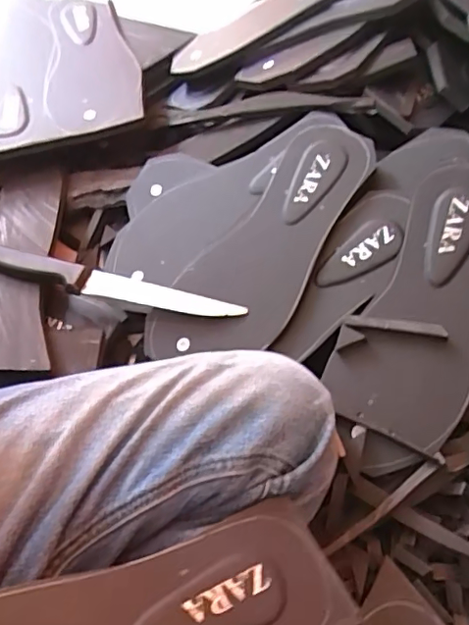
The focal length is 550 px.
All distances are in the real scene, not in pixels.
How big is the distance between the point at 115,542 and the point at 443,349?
26.0 centimetres

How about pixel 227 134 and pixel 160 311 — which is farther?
pixel 227 134

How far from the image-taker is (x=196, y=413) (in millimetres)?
323

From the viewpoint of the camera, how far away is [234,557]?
28.9 centimetres

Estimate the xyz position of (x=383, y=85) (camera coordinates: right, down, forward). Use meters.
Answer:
(0.131, -0.198, 0.498)

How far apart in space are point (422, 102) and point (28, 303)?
383 millimetres

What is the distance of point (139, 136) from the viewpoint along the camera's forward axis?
60.8 centimetres

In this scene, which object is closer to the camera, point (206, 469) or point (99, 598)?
point (99, 598)

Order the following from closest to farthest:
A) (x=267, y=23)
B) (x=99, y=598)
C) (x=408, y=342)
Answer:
(x=99, y=598), (x=408, y=342), (x=267, y=23)

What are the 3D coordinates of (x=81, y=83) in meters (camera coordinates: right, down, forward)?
(-0.158, -0.236, 0.594)

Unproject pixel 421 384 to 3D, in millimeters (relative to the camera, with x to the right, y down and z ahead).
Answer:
(137, 53, 400)

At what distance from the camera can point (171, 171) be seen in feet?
1.77

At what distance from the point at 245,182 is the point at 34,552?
1.141 feet

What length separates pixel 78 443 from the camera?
1.064 ft

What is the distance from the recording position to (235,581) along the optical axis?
281 millimetres

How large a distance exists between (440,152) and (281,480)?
301 mm

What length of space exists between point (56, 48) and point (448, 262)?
491 millimetres

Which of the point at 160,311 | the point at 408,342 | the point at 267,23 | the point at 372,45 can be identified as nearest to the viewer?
the point at 408,342

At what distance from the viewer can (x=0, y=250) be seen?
0.49 metres

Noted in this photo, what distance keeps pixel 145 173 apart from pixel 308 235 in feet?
0.61

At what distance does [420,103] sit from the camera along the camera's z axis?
0.49m

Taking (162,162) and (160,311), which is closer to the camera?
(160,311)

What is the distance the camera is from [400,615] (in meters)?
0.34
